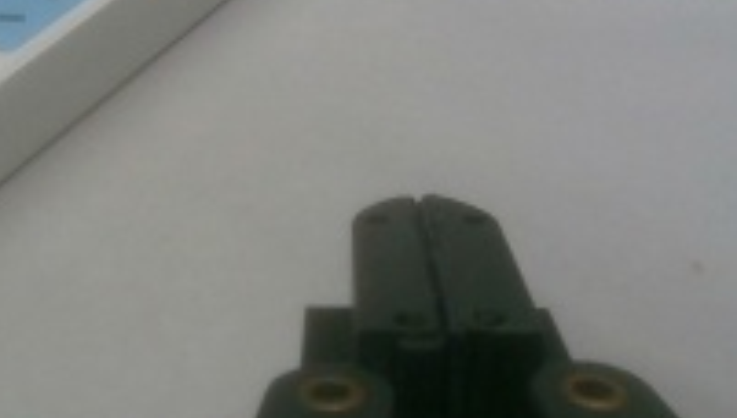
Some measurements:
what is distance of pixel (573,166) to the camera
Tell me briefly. Roughly 21.9 centimetres.
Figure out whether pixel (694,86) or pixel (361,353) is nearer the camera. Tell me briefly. Looks like pixel (361,353).
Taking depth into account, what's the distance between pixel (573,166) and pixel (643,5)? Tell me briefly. It comes to 7.4 centimetres.
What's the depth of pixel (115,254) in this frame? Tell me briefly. 19.8 centimetres or so.
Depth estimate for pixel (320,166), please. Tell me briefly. It's 21.6 centimetres away.
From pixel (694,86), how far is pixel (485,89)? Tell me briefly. approx 6.2 centimetres
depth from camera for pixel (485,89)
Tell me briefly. I'd estimate 23.5 centimetres.
